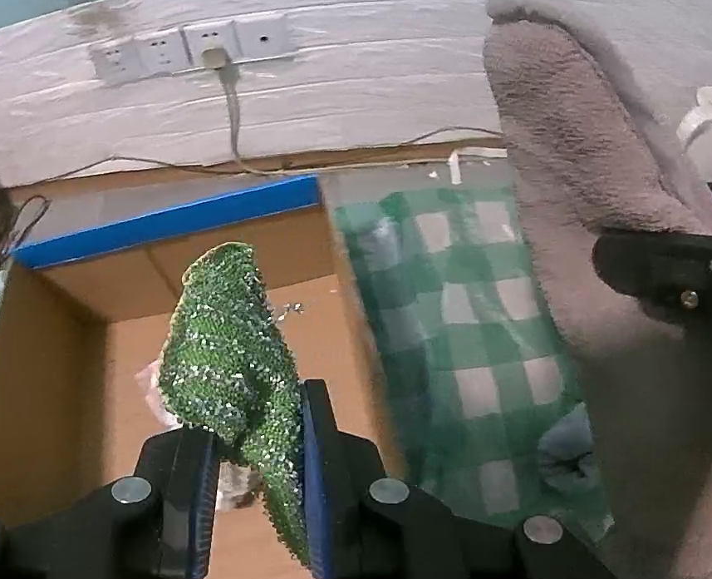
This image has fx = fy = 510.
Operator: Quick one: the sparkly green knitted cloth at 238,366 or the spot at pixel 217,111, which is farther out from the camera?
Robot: spot at pixel 217,111
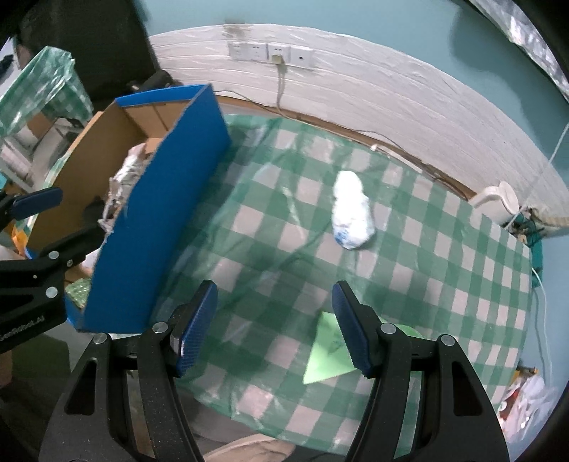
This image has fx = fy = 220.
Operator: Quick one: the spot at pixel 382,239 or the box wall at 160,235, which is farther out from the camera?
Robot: spot at pixel 382,239
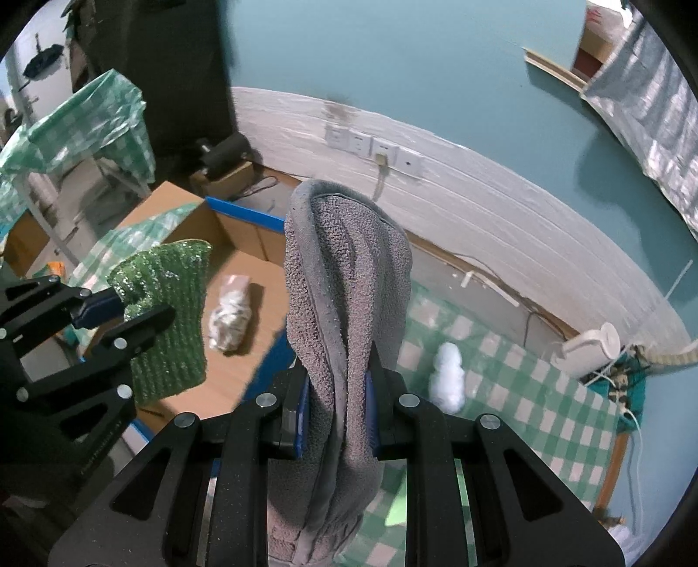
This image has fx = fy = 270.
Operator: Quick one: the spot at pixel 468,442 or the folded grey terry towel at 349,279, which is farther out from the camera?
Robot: folded grey terry towel at 349,279
